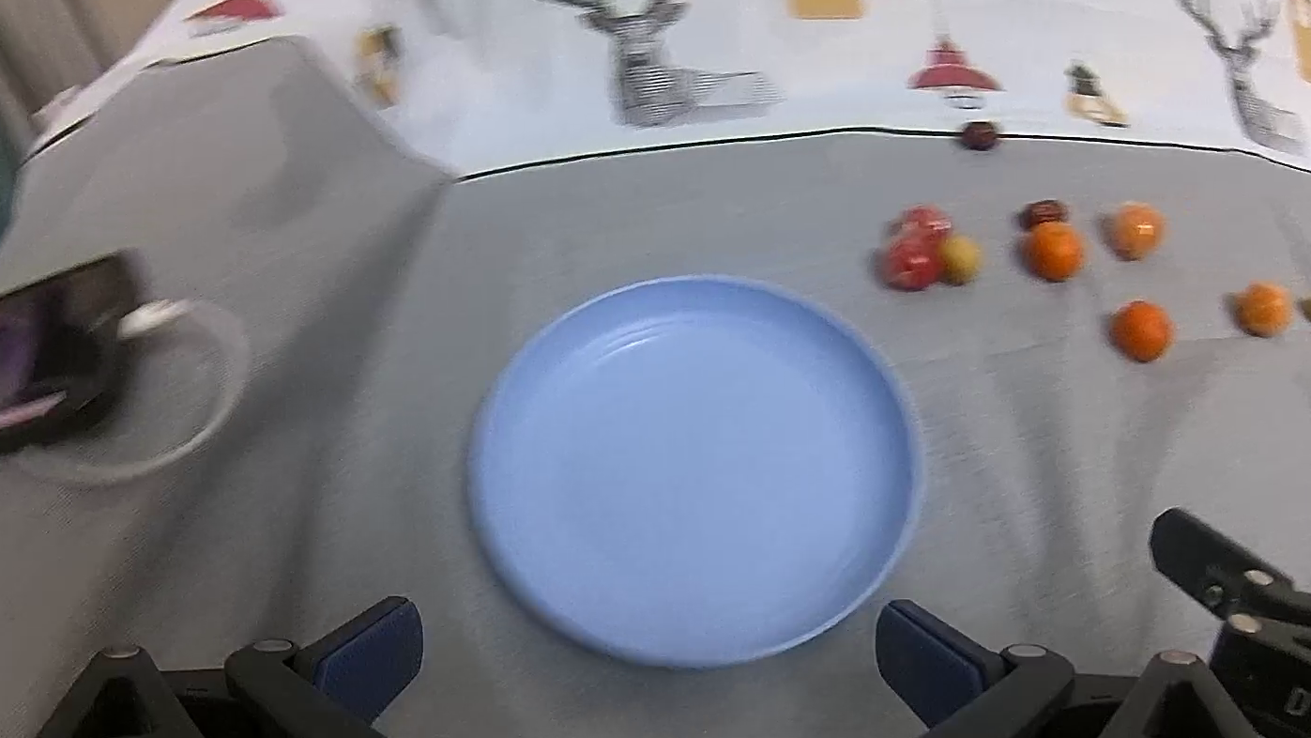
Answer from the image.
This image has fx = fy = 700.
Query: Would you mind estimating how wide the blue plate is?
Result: 19.8 cm.
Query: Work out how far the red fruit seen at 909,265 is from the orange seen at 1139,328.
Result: 14.5 cm.
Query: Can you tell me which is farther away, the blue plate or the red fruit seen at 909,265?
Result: The red fruit.
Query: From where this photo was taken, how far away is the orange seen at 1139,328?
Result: 32.8 cm.
